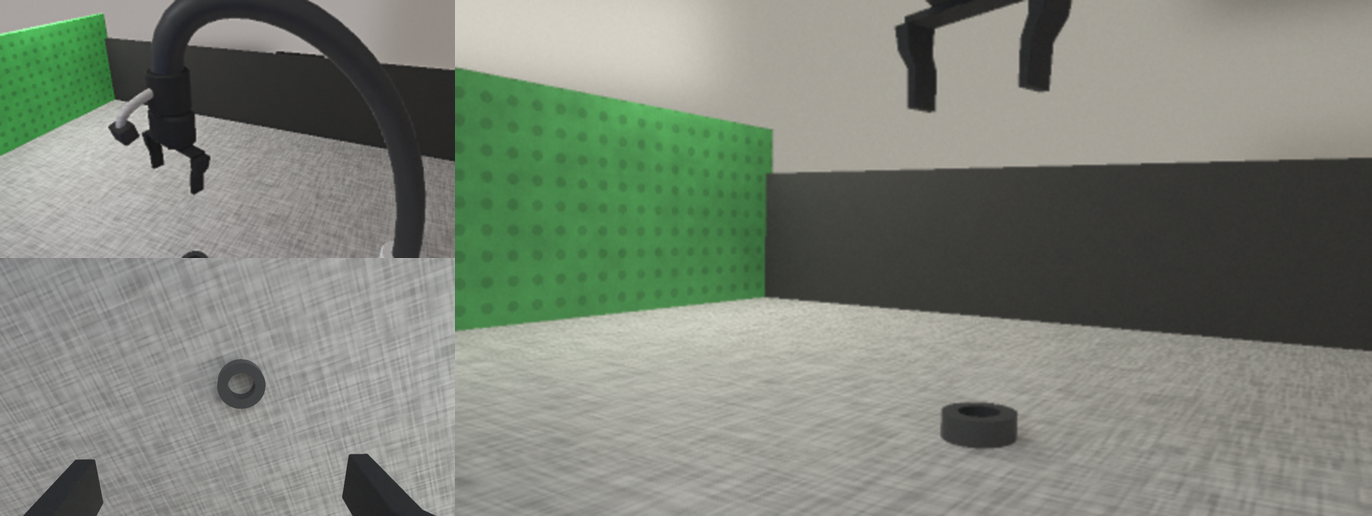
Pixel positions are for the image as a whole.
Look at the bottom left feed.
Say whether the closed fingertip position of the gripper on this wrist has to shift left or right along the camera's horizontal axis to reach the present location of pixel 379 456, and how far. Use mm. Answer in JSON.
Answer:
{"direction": "right", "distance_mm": 207}

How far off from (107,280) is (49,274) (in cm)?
6.2

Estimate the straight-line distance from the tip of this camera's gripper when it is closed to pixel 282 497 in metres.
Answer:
0.326

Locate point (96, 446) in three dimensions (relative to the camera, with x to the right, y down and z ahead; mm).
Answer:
(-173, 78, 378)

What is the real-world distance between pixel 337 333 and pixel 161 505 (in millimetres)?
330

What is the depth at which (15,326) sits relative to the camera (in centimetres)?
32.8

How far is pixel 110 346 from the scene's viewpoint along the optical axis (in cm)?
33.6

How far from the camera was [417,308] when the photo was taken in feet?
1.073

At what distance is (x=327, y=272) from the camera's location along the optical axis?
12.34 inches

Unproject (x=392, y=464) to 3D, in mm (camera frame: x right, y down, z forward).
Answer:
(227, 106, 392)

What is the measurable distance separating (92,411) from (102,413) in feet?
0.038

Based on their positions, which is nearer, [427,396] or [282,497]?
[427,396]

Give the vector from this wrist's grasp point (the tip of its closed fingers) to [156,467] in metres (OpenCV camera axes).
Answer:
(-0.095, 0.071, 0.275)

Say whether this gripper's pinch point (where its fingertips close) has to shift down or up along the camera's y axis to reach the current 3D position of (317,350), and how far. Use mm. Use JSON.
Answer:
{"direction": "up", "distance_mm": 80}

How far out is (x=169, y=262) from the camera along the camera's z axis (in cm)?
30.8

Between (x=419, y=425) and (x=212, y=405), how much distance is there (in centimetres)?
27.2

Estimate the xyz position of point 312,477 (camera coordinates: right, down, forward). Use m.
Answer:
(0.118, 0.125, 0.397)

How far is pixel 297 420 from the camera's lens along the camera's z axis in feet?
1.211

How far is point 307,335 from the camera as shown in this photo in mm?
335

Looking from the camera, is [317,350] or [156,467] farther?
[156,467]

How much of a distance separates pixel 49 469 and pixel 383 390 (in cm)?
45.0

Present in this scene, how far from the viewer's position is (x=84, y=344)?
0.335 meters

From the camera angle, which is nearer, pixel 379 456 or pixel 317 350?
pixel 317 350

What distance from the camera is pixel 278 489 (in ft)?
1.322

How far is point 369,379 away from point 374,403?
0.033 meters
